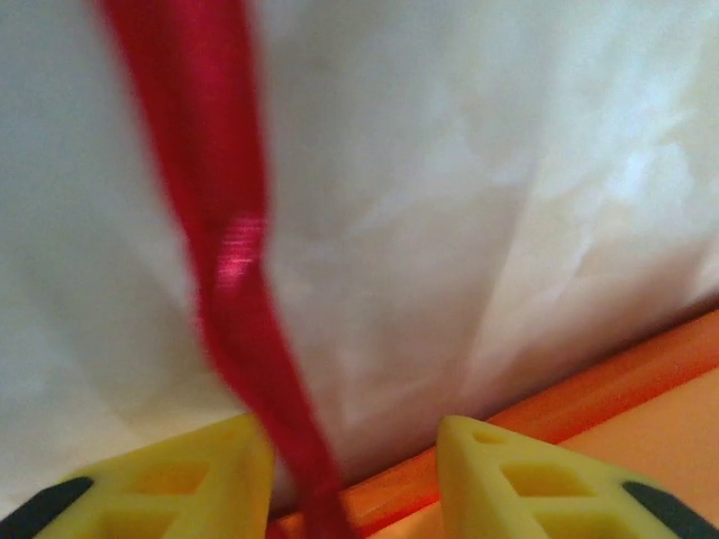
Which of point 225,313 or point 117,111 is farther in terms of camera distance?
point 225,313

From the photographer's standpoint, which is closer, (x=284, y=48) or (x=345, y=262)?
(x=284, y=48)

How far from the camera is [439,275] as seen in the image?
0.082 meters

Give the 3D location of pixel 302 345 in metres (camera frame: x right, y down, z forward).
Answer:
(-0.009, 0.013, 0.081)

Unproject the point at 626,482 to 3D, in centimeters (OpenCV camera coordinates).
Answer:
(4.0, 3.1, 6.4)

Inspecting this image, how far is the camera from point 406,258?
0.075 meters

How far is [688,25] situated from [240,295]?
7.6 cm

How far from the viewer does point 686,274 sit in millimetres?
126

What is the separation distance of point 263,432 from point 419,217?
0.050m

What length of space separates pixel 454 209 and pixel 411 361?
0.137 ft

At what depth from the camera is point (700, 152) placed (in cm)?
8.7

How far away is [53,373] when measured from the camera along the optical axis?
63 mm

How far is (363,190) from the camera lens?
0.202 feet

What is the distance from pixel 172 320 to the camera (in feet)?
0.212

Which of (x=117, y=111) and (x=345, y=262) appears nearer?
(x=117, y=111)

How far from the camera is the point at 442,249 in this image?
0.077 meters

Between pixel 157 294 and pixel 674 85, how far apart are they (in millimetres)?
86

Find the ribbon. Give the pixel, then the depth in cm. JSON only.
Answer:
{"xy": [230, 247], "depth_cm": 6.0}
